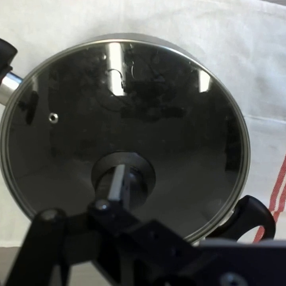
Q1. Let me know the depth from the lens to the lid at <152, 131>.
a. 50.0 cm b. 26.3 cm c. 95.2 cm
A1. b

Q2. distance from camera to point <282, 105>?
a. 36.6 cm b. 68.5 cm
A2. a

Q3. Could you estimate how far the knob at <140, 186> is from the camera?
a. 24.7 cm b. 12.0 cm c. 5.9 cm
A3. a

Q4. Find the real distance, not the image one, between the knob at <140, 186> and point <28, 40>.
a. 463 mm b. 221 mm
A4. b

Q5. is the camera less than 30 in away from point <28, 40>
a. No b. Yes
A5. b

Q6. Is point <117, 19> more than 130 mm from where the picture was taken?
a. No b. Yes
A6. b

